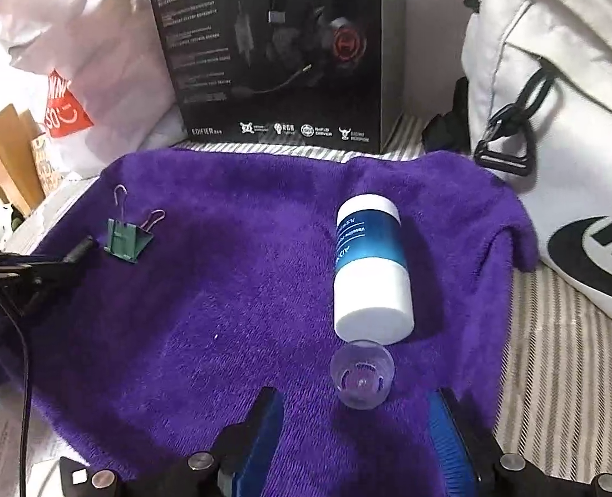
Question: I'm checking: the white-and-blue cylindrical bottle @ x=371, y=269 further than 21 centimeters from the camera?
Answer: No

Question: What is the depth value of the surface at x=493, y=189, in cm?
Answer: 16.9

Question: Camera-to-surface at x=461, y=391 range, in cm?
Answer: 11.8

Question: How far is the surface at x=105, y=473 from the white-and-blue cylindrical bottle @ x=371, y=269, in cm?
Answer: 12.7

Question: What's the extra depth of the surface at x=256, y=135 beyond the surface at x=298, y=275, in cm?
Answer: 12.5

